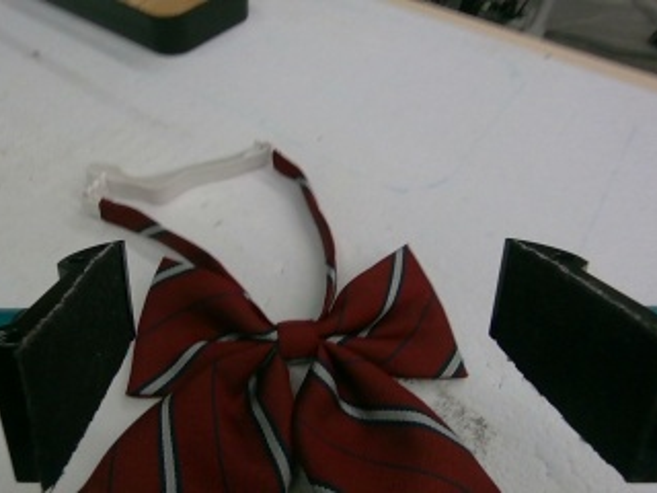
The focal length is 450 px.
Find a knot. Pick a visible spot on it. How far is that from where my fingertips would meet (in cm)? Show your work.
Where the fingertips would meet: at (300, 271), depth ~ 11.2 cm
Knot: at (298, 342), depth ~ 17.2 cm
Ahead = object depth - fingertip depth = 17.2 - 11.2 = 6.0 cm
Right of the fingertips ~ 0.4 cm
Down from the fingertips ~ 3.1 cm
Distance = sqrt(ahead**2 + right**2 + down**2) = sqrt(6.0**2 + 0.4**2 + 3.1**2) = 6.8 cm
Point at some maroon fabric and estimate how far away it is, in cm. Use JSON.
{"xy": [230, 436], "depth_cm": 15.3}
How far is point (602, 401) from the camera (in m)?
0.07
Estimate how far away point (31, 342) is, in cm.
6.4
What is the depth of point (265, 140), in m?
0.27
